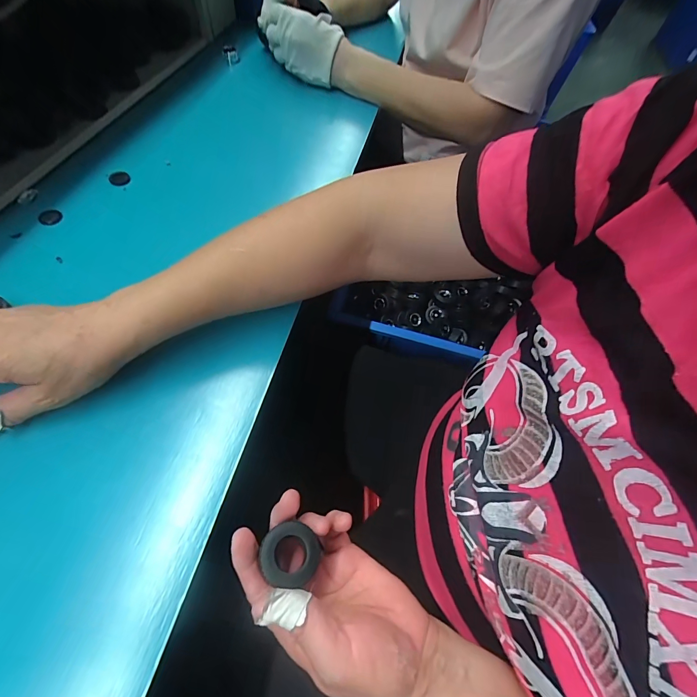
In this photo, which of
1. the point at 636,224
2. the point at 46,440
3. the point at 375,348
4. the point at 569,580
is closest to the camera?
the point at 636,224

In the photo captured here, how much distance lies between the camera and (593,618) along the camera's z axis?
18.7cm

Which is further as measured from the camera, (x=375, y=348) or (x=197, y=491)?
(x=375, y=348)

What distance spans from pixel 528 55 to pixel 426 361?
40.9cm

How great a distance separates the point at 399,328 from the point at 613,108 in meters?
0.398

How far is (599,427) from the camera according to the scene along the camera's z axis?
7.42 inches

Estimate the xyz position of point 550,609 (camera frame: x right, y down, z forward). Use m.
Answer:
(0.115, 0.148, 0.206)

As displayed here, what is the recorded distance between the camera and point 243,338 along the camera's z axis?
306 millimetres

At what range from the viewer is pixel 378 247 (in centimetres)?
27.3

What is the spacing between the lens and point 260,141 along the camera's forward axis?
579mm

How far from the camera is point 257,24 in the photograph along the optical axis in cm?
67.7

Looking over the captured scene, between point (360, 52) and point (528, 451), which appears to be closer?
point (528, 451)

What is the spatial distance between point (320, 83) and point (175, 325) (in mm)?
541

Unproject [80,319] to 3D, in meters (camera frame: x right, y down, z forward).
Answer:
(-0.188, -0.021, 0.254)

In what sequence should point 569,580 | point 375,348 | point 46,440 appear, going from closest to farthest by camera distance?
1. point 569,580
2. point 46,440
3. point 375,348

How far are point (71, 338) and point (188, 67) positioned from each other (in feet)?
2.044

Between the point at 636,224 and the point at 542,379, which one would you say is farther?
the point at 542,379

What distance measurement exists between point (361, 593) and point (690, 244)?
0.895ft

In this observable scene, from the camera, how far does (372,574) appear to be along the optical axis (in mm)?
254

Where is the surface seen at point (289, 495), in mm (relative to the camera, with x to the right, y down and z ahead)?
(-40, 98, 242)

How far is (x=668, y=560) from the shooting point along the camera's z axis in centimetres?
16.5

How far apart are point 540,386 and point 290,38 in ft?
2.259

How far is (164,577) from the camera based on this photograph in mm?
230
